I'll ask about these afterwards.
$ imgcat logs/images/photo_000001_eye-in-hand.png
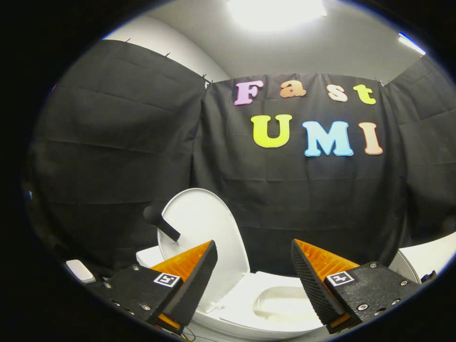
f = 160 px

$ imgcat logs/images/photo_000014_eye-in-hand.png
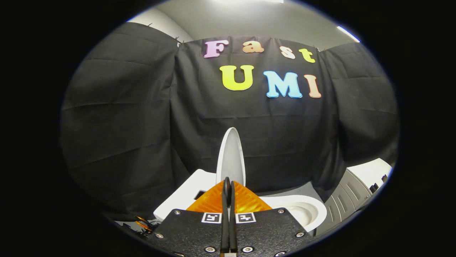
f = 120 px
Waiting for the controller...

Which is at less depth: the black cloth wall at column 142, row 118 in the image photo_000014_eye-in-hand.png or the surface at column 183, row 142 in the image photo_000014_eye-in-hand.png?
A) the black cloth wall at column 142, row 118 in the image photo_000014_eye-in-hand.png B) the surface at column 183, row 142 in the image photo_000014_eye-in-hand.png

A

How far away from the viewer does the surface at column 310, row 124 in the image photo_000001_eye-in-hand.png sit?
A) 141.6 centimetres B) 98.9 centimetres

B

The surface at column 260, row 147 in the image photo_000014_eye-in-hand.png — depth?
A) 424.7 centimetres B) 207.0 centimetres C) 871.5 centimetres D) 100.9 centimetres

D

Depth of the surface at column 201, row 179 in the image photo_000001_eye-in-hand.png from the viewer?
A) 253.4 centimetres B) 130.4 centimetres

B

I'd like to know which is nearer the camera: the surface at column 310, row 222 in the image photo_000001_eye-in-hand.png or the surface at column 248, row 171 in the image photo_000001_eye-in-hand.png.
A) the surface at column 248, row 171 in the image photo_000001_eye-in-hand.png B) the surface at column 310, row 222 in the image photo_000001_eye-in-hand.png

B

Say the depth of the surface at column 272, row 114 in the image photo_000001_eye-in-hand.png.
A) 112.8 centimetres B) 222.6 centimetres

A

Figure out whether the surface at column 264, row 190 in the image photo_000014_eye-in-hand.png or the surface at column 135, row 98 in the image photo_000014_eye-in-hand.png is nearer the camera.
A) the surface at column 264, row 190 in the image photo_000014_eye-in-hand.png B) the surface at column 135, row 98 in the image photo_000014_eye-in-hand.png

B

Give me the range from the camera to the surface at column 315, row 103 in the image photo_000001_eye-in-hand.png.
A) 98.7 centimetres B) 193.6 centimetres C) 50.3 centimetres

A

